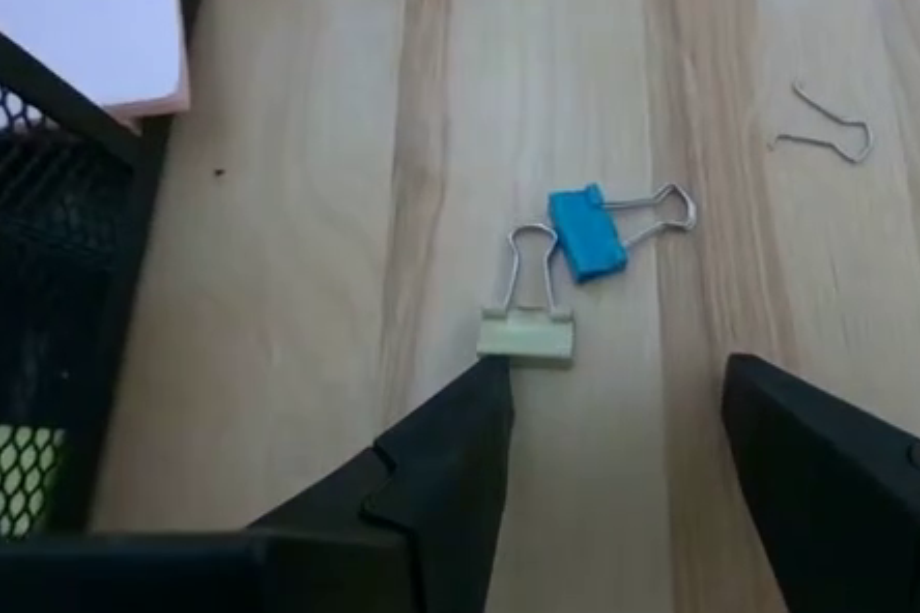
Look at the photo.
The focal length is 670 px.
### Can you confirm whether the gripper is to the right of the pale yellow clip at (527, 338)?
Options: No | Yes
Yes

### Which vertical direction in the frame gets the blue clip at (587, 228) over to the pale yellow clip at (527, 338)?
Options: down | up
down

